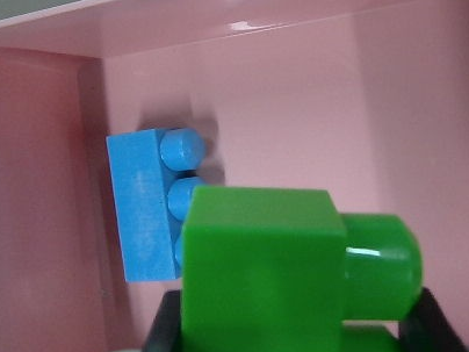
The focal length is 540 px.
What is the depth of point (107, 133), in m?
0.39
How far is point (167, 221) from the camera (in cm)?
33.5
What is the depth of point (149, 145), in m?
0.34
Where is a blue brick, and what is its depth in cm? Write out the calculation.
Pixel: (142, 155)
Endpoints: (153, 129), (173, 277)
Apparent size = sqrt((173 - 153)**2 + (277 - 129)**2) = 149 px
Real size ~ 9.3 cm
Distance from the camera = focal length * real size / apparent size = 540 * 9.3 / 149 = 33.7 cm
